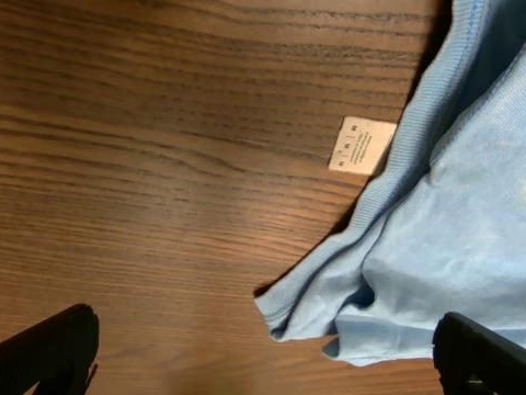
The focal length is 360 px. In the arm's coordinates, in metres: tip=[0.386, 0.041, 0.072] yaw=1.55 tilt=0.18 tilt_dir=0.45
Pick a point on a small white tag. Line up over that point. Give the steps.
Small white tag: at (366, 135)
Where the gripper would land: (252, 169)
Gap right in the picture ≈ 0.051 m
Gap up in the picture ≈ 0.016 m
Picture right, in the arm's axes = (cos(yaw), sin(yaw)) = (cos(1.55), sin(1.55)) = (0.021, 1.000)
Picture up, in the arm's axes = (-sin(yaw), cos(yaw)) = (-1.000, 0.021)
Move = gap right × picture right + gap up × picture up = 0.051 × (0.021, 1.000) + 0.016 × (-1.000, 0.021) = (-0.015, 0.051) m
New position = tip + move = (0.386, 0.041) + (-0.015, 0.051) = (0.371, 0.092) m
Distance to move = √((-0.015)² + 0.051²) = 0.053 m
Lined up before moving (within 0.02 m)? 0.053 ≥ 0.02, so no
